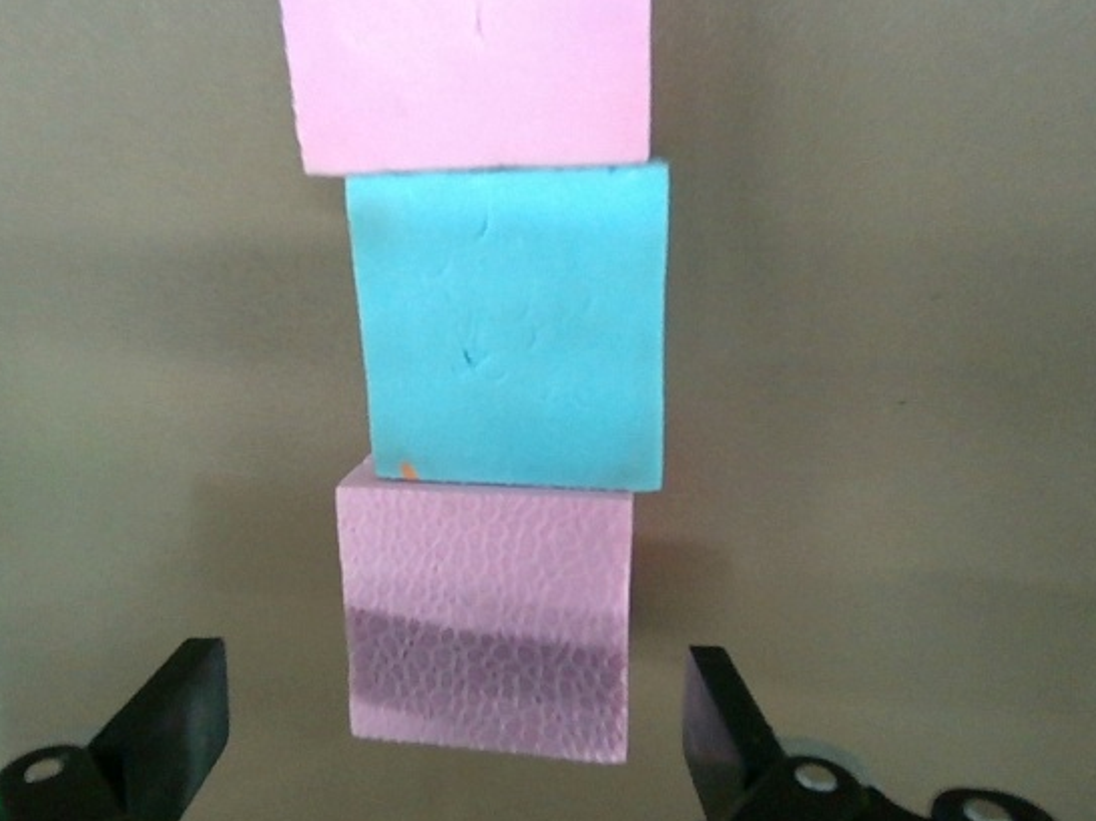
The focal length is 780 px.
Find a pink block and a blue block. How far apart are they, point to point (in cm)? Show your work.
Pink block: pixel (484, 593), depth: about 15.7 cm
Blue block: pixel (510, 286), depth: about 14.0 cm
Offset in the image plane: about 6.0 cm
Depth offset = 15.7 - 14.0 = 1.7 cm
Straight-line distance = sqrt(offset in the image plane^2 + depth offset^2) = sqrt(6.0^2 + 1.7^2) = 6.2 cm
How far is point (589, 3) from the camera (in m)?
0.122
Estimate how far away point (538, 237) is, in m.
0.136
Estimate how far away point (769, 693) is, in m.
0.232
